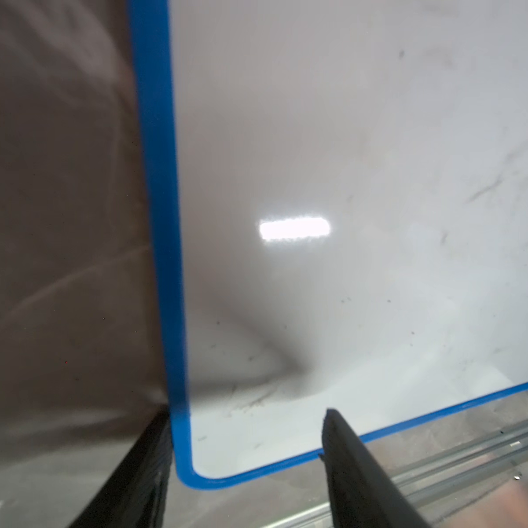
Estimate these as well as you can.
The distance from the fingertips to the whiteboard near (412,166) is 8.4 centimetres.
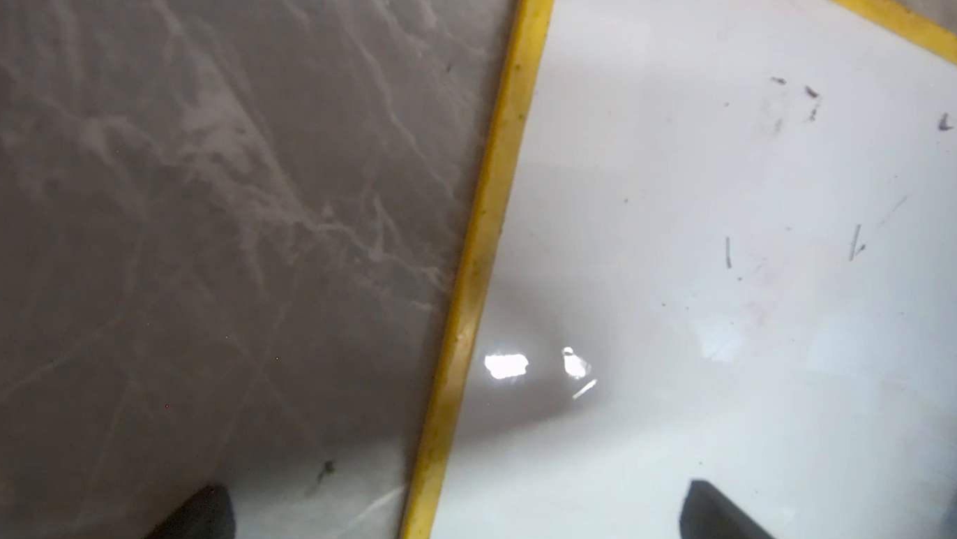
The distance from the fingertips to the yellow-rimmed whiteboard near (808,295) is 11.0 centimetres.
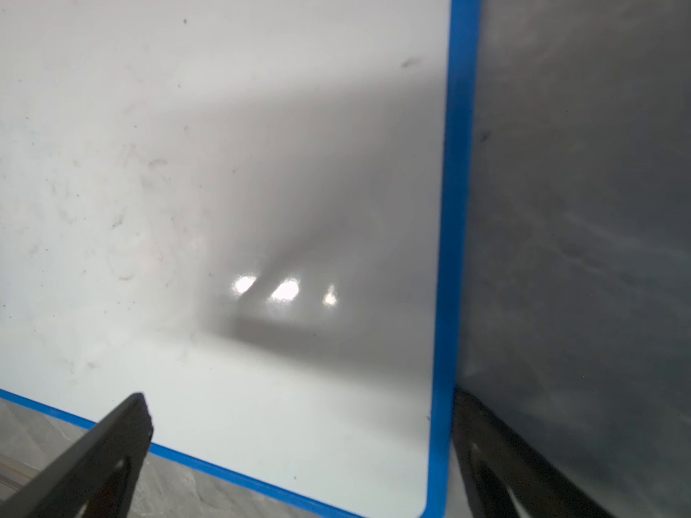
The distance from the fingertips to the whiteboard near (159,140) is 9.7 centimetres.
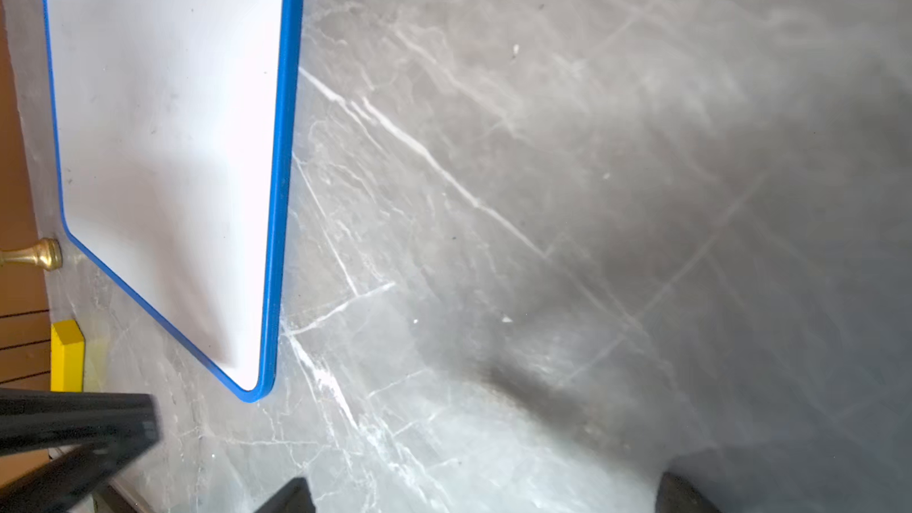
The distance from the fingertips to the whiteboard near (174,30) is 25.8 centimetres.
